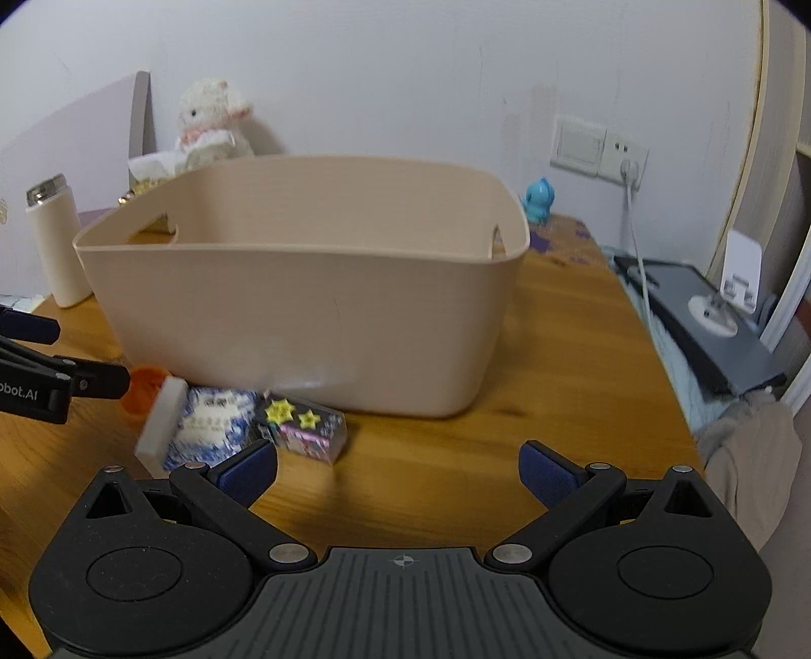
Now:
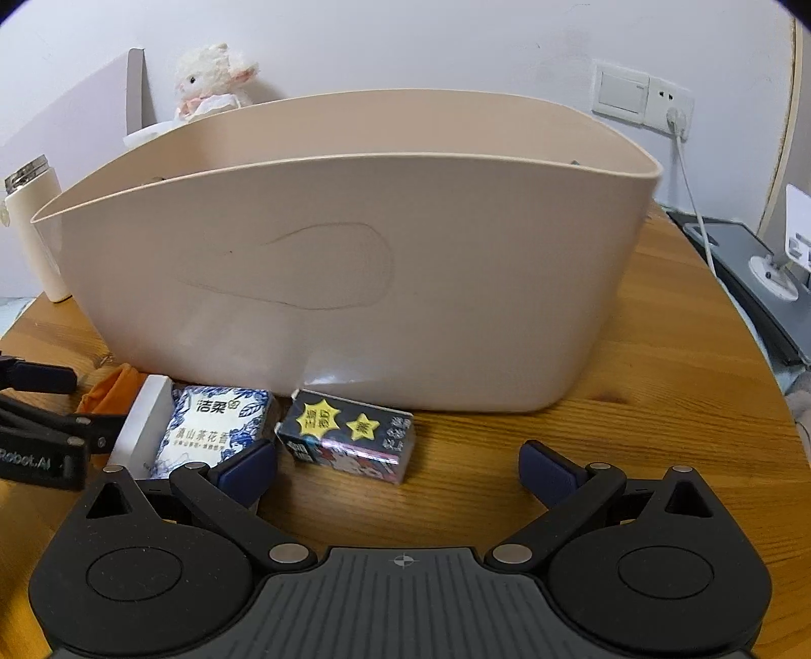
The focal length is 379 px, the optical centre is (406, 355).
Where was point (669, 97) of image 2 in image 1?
[624, 149]
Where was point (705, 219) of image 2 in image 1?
[648, 262]
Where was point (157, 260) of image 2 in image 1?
[182, 294]
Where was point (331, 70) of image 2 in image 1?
[318, 115]
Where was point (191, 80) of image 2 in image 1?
[193, 113]
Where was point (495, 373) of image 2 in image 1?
[408, 386]
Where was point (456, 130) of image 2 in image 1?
[411, 193]
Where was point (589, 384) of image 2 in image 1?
[494, 401]
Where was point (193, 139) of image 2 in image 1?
[198, 185]
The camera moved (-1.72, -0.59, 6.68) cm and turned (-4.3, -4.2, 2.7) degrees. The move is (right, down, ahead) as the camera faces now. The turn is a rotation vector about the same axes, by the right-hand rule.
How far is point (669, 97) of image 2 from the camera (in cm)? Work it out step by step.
In image 1: (624, 149)
Lens distortion: too large to triangulate
Estimated depth ≈ 36.8 cm
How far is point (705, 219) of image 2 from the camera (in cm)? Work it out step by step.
In image 1: (648, 262)
Lens distortion: too large to triangulate
Estimated depth ≈ 44.5 cm
